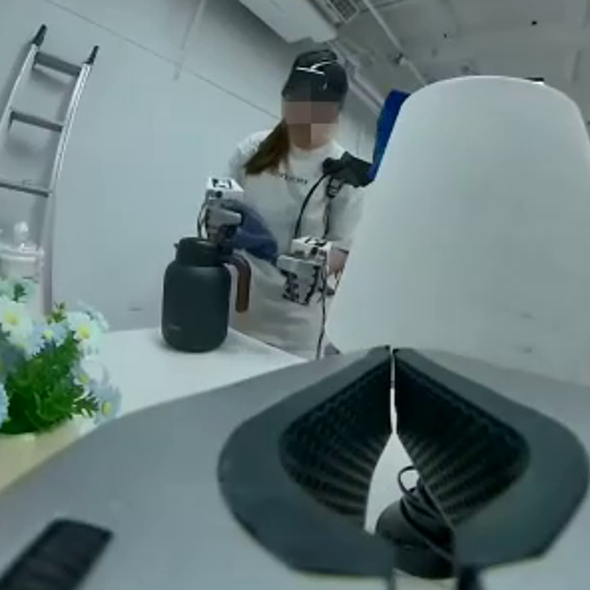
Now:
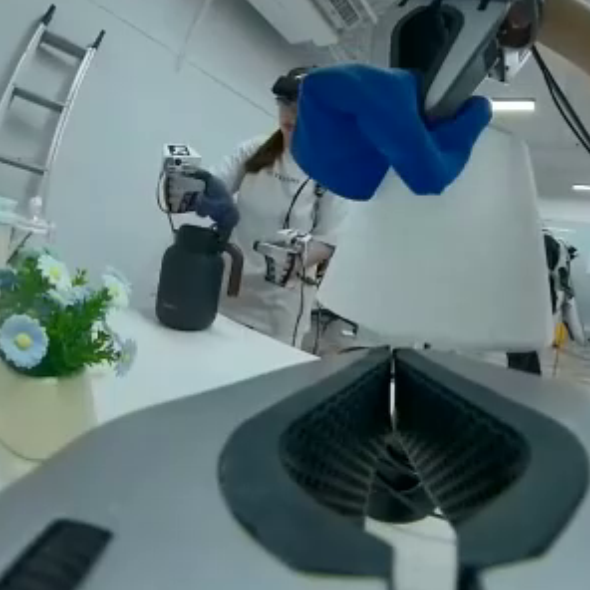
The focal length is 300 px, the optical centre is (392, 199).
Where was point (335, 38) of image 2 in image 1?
[334, 33]
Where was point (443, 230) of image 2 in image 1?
[494, 236]
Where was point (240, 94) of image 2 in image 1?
[241, 98]
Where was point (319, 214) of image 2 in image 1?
[331, 216]
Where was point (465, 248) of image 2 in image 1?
[527, 260]
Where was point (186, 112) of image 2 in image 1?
[189, 121]
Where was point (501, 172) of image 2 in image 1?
[560, 148]
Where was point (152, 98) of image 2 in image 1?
[153, 110]
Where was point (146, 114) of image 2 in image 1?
[148, 126]
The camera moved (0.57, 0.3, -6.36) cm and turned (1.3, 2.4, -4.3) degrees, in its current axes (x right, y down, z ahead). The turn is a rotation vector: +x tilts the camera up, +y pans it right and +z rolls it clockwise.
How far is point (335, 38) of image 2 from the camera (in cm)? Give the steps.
Match in image 1: (334, 33)
Lens distortion: too large to triangulate
Estimated depth ≈ 264.7 cm
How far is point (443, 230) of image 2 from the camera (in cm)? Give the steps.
Match in image 1: (494, 236)
Lens distortion: small
Without the rotation = (494, 236) rotated by (-1.3, -2.4, 4.3) degrees = (477, 249)
Disparity in x = 477 − 443 = 34 px
Pixels from centre = 477 − 392 = 85 px
Depth = (focal length × move right − pixels from centre × move ahead) ÷ disparity = (300 × 0.57 − 85 × (-6.36)) ÷ 34 = (171 − (-540.6)) ÷ 34 = 711.6 ÷ 34 = 20.9 cm
